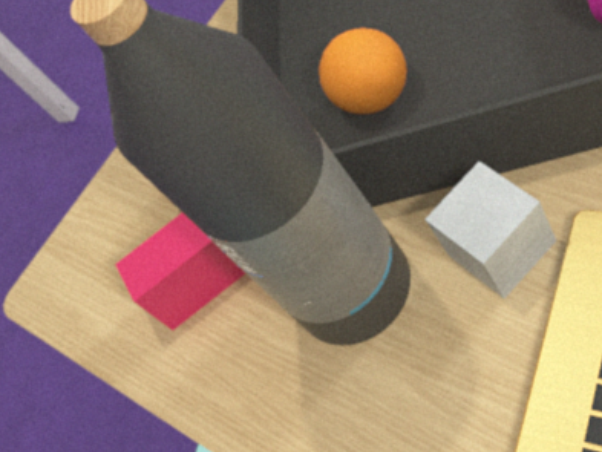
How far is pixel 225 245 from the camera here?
52.7 centimetres

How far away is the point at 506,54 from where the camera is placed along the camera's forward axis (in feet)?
2.273

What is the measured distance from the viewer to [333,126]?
2.399 feet

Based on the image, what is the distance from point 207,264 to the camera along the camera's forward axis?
674 mm

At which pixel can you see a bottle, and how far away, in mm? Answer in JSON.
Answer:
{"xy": [244, 164], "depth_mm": 463}

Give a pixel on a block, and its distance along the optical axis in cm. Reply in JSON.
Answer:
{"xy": [176, 271], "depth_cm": 66.3}

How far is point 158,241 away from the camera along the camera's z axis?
680 millimetres

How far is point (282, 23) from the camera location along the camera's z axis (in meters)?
0.815
